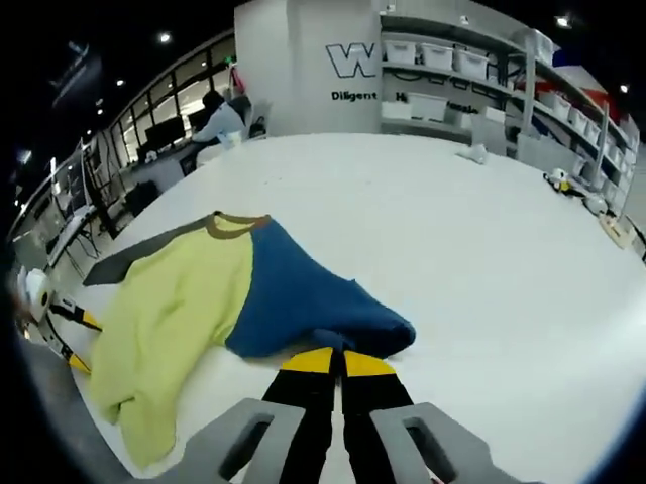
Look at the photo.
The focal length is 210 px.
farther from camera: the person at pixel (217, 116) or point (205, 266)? The person at pixel (217, 116) is further.
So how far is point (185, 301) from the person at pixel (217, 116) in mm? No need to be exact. It comes to 2071 millimeters.
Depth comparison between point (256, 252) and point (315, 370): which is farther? It would be point (256, 252).
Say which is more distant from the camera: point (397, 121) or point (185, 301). Point (397, 121).
